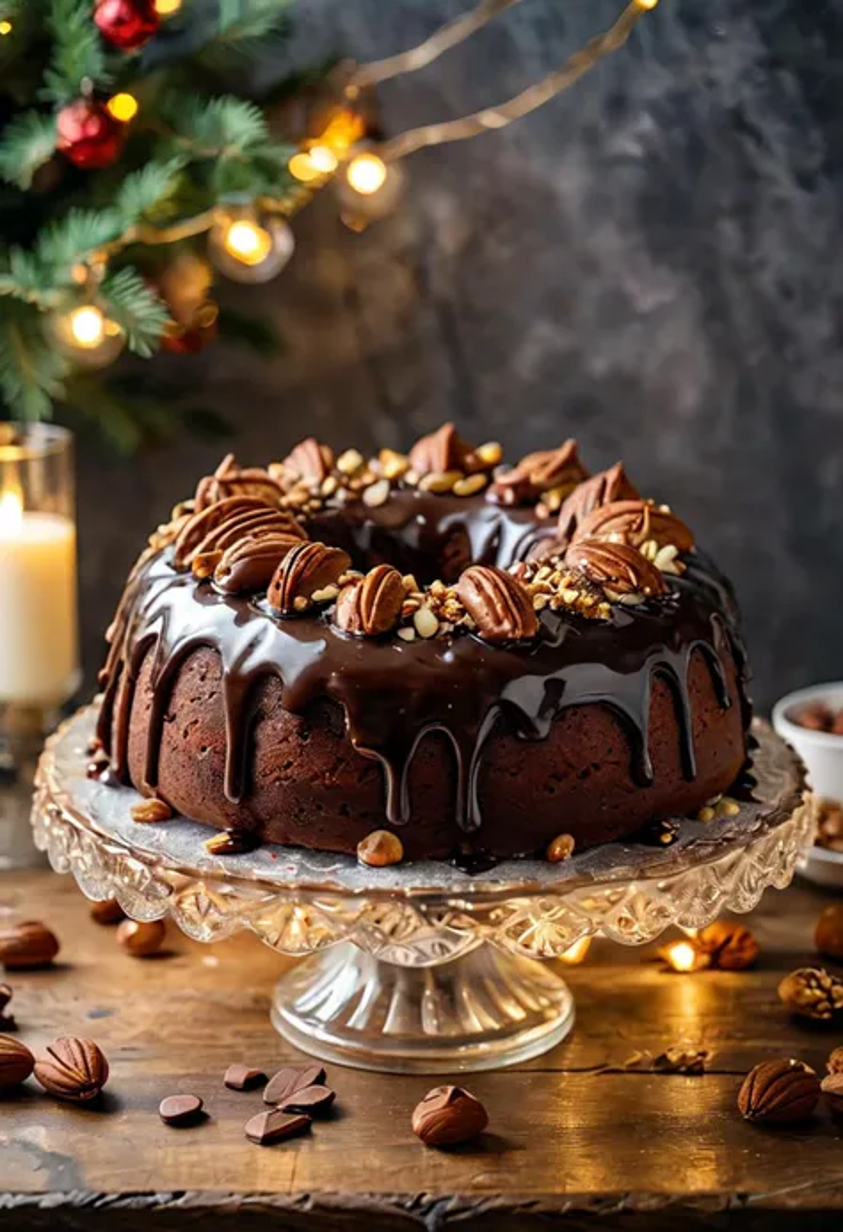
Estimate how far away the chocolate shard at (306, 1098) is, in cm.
111.5
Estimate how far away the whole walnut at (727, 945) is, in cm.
126.2
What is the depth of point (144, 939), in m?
1.273
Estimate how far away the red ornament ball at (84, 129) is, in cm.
127.6
